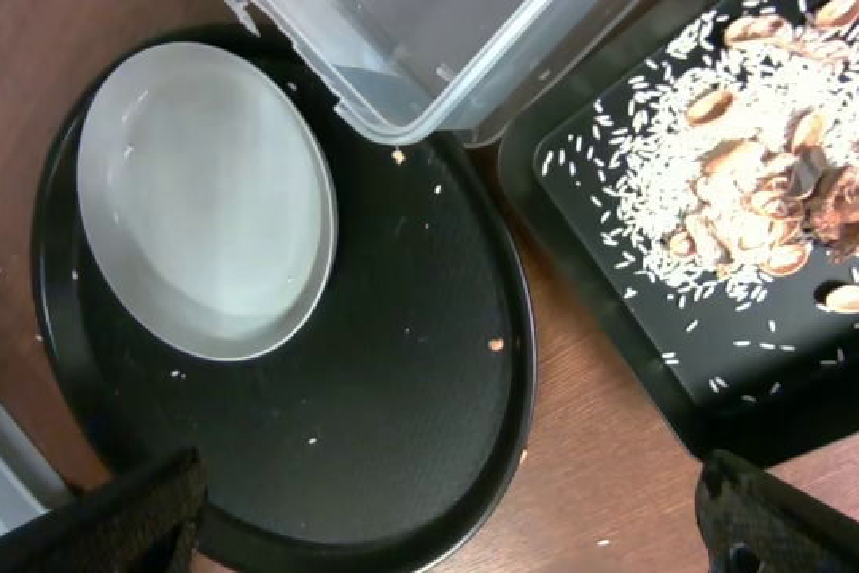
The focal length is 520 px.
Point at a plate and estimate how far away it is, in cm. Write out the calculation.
Position in the image: (207, 188)
Edge pixels: (133, 56), (278, 345)
Size in pixels = √((278 - 133)² + (345 - 56)²) = 323 px
Physical size ≈ 19.0 cm
Distance = focal length × physical size / size in pixels = 520 × 19.0 / 323 = 30.6 cm
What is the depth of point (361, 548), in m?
0.353
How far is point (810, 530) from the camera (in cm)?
6.6
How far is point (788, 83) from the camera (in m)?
0.216
